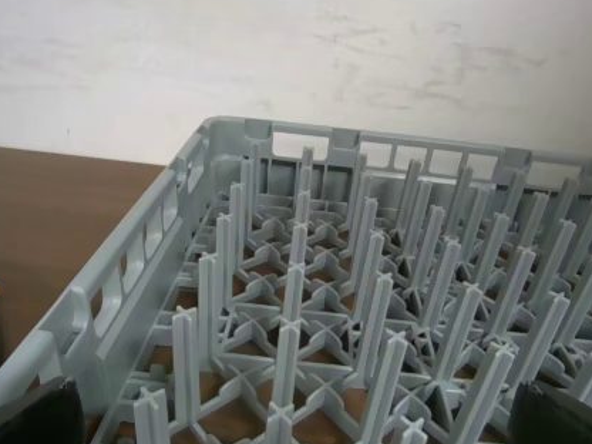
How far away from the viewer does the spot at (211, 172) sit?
Approx. 48.6 cm.
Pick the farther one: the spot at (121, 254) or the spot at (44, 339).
The spot at (121, 254).
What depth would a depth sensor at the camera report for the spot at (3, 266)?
Approx. 40.6 cm.
